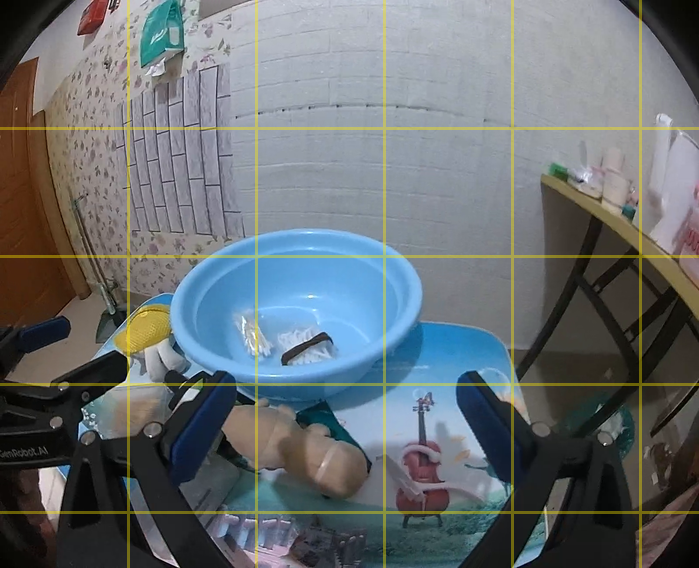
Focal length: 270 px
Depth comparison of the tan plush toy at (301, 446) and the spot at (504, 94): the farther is the spot at (504, 94).
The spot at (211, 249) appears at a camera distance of 91.0 cm.
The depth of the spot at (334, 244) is 33.5 cm.
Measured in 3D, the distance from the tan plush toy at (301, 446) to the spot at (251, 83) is 82.5 cm.
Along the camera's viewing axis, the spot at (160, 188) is 78.3 cm out.
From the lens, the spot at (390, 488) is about 18.1 cm away.
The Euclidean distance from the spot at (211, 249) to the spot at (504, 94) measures 107.3 cm.
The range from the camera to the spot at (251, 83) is 54.0 cm.
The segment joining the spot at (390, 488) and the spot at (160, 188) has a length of 111.9 cm.
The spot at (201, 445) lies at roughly 6.9 cm from the camera.
